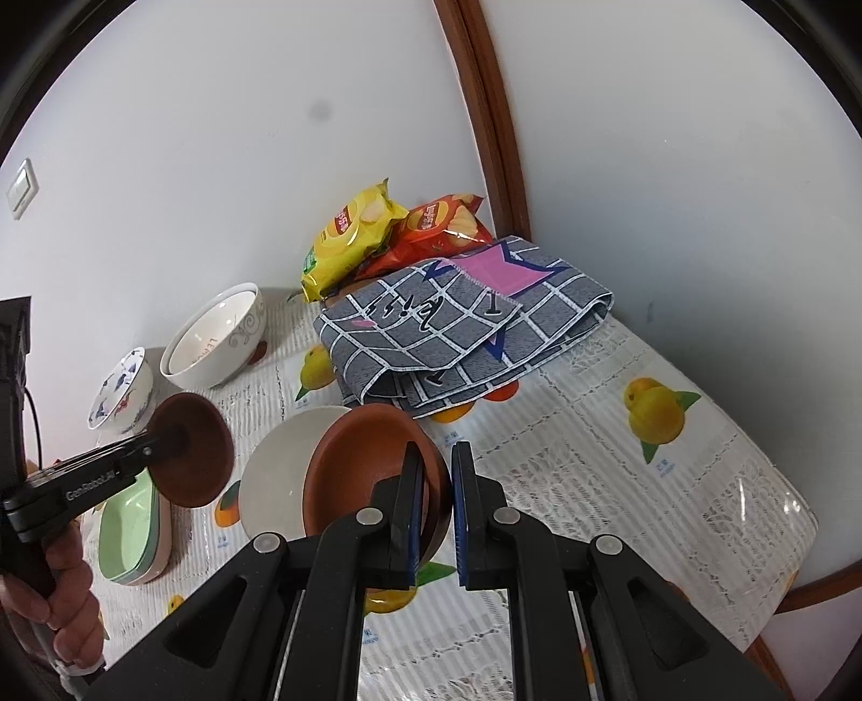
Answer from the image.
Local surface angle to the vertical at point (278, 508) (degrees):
28
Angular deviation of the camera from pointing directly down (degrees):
47
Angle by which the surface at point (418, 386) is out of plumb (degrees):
83
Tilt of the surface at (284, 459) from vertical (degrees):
28
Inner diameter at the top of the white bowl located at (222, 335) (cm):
19.1
